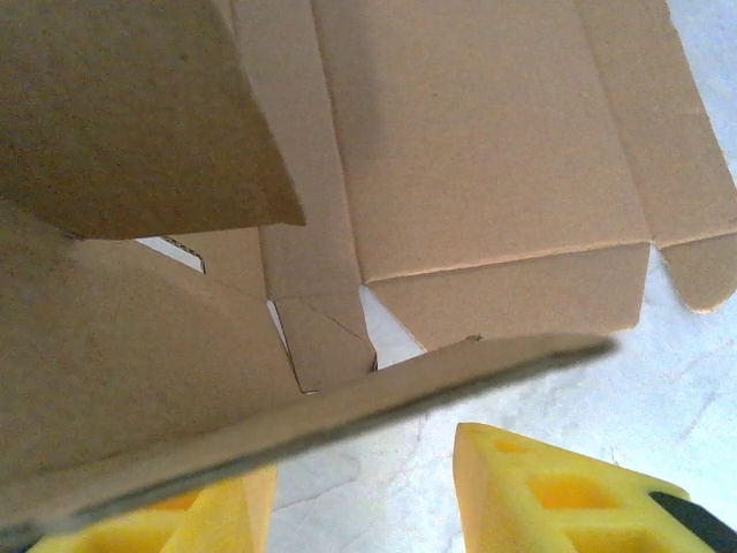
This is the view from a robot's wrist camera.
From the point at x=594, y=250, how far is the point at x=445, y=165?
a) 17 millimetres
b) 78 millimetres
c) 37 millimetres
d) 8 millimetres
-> b
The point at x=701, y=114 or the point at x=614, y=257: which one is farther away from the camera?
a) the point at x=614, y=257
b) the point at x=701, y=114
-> b
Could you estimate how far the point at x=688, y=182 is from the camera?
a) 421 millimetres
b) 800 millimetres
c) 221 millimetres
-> c
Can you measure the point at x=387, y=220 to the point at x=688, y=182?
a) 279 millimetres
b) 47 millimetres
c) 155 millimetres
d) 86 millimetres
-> c
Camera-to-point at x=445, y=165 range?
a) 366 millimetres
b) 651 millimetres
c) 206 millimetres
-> c
